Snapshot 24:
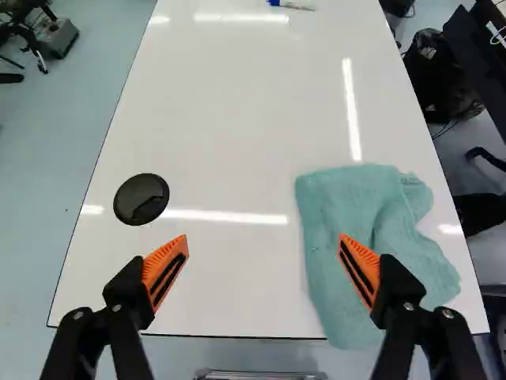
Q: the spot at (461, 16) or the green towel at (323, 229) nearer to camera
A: The green towel at (323, 229)
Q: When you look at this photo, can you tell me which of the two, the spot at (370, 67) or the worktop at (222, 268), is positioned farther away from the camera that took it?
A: The spot at (370, 67)
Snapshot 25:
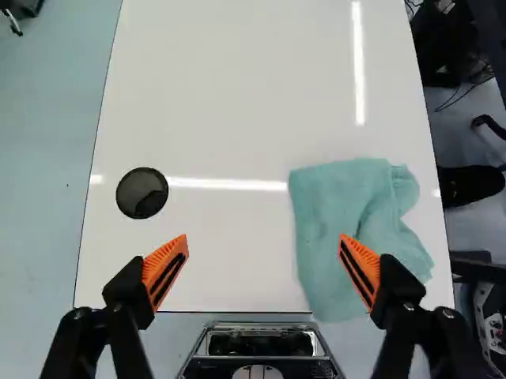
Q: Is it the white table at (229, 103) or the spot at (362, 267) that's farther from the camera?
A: The white table at (229, 103)
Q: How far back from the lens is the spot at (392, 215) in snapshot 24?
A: 26.6 centimeters
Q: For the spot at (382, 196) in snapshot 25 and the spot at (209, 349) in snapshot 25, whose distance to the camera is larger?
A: The spot at (209, 349) in snapshot 25
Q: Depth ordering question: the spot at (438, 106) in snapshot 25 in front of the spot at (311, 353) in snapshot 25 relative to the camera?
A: No
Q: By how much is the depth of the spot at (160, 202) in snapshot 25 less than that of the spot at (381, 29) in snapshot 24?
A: 13.0 centimeters
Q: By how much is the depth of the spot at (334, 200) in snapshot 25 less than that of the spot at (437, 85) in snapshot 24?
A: 83.3 centimeters
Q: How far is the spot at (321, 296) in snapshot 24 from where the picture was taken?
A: 24.5 centimeters
